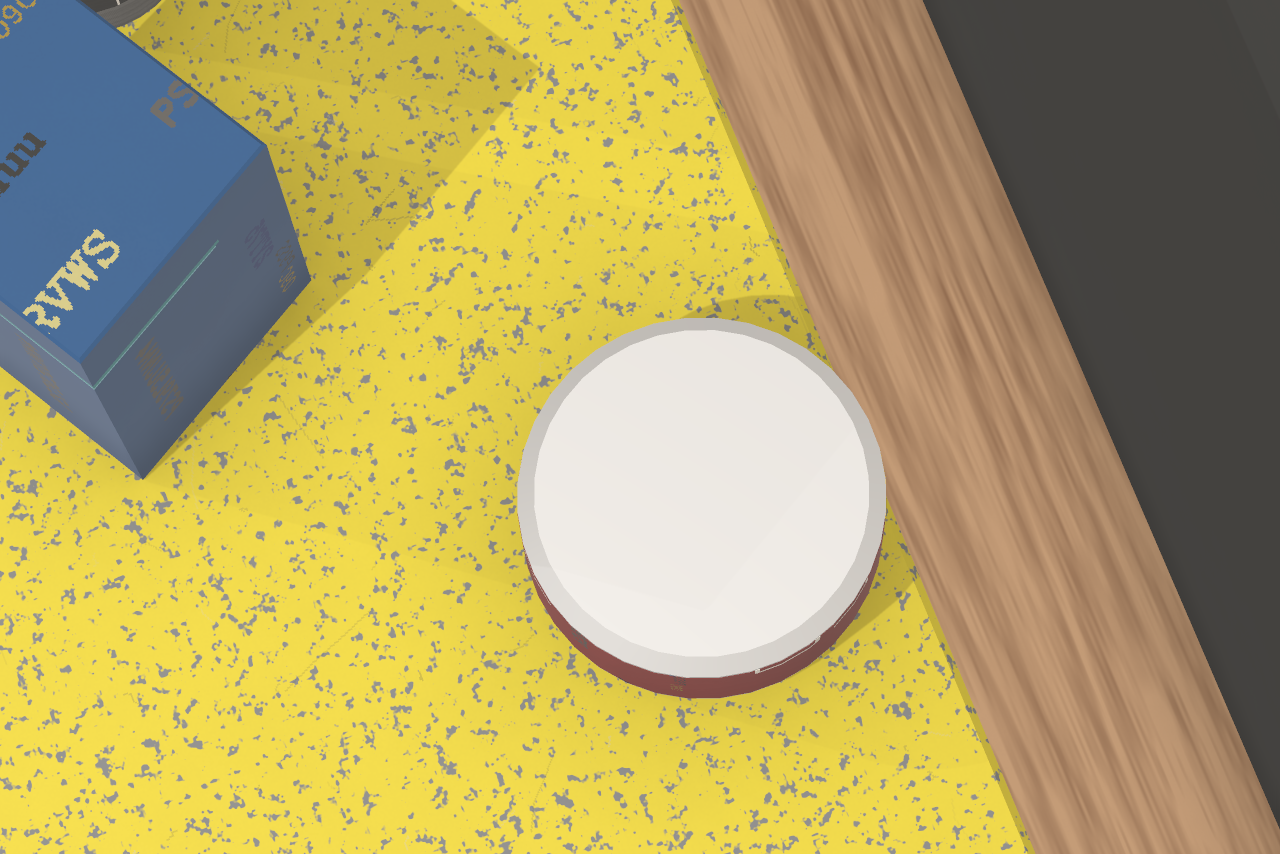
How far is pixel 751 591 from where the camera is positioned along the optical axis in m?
1.116

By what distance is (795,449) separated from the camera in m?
1.123

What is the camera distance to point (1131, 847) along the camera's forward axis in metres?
1.971

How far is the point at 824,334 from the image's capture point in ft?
6.641

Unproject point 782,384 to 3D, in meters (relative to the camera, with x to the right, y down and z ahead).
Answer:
(0.033, -0.010, 1.127)

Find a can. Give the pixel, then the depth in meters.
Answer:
[702, 507], 1.121 meters

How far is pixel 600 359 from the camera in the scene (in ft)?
3.708

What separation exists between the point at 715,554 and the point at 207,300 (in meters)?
0.129

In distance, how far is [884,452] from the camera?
6.601ft

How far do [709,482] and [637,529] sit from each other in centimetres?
2.0

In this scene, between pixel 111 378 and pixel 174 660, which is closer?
pixel 111 378

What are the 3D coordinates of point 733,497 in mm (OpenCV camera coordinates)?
(21, 16, 1121)

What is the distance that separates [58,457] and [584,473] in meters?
0.132

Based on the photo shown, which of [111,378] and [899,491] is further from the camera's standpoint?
[899,491]

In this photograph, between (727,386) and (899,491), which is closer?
(727,386)

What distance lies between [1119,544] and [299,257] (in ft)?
2.955

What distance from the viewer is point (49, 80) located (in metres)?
1.066

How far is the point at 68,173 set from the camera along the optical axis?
106.1 centimetres
